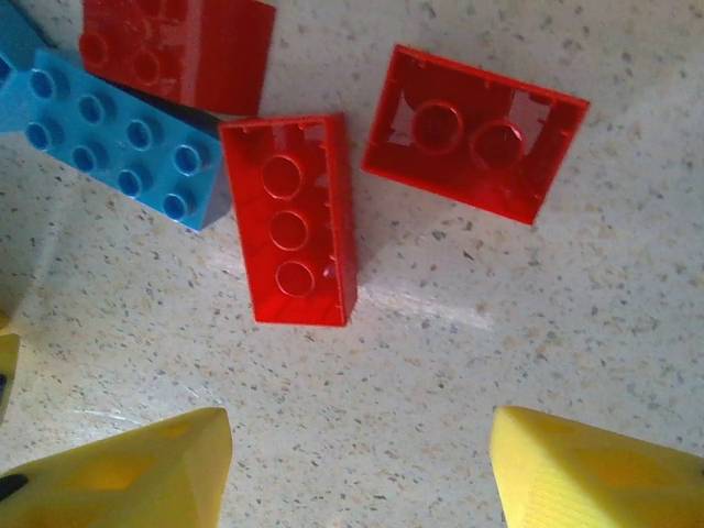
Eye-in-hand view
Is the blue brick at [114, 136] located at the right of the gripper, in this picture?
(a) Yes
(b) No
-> b
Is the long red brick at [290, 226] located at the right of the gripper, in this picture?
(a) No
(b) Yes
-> a
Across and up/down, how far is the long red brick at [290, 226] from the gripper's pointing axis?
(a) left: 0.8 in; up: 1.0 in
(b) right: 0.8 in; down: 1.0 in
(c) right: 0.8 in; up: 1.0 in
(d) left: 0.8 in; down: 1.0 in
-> a
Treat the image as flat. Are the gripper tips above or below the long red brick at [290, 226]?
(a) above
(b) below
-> b
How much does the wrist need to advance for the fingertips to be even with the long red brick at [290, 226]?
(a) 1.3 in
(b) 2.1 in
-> b
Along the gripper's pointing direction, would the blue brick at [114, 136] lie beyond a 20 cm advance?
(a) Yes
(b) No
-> b
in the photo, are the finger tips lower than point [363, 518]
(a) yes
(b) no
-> b
